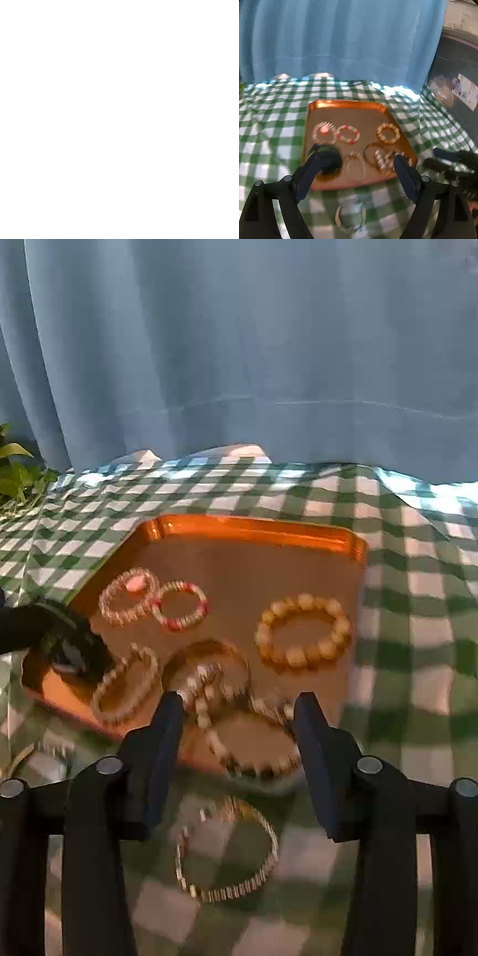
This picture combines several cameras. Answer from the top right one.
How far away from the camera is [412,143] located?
0.963 feet

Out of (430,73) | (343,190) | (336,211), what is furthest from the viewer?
(430,73)

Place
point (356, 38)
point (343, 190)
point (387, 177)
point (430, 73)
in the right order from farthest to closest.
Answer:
point (430, 73) → point (356, 38) → point (387, 177) → point (343, 190)

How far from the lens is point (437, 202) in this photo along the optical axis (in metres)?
0.156

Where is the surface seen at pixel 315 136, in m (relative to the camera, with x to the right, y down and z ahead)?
(-0.100, 0.038, 0.247)

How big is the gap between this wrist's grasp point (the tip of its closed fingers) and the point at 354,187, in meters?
0.096

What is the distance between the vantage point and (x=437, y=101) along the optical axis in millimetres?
498

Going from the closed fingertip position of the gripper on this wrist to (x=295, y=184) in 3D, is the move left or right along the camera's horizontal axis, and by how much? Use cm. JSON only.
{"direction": "left", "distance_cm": 4.1}

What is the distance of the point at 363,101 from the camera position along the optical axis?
37.5cm

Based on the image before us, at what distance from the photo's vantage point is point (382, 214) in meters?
0.144

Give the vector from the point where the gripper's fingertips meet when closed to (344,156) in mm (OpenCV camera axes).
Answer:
(-25, 38, 98)

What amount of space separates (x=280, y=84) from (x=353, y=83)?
0.338 meters

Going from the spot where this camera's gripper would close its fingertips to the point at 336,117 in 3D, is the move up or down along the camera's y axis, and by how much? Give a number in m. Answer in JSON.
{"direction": "up", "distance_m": 0.045}

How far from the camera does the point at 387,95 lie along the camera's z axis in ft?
1.536

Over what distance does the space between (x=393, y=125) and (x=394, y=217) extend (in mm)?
250

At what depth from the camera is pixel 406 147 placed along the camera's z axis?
0.269m

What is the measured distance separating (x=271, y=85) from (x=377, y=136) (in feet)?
1.606

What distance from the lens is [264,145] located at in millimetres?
186

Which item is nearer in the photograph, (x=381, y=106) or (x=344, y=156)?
(x=344, y=156)

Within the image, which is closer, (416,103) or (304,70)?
(304,70)

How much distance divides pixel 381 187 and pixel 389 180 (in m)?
0.025

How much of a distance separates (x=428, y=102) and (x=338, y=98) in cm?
50.7

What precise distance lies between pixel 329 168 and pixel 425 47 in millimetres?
617

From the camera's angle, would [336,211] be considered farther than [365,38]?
No

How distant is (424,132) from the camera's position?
336mm

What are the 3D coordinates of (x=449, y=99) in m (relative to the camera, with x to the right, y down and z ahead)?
(0.474, -0.112, 0.441)

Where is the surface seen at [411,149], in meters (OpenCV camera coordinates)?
(0.134, 0.073, 0.255)
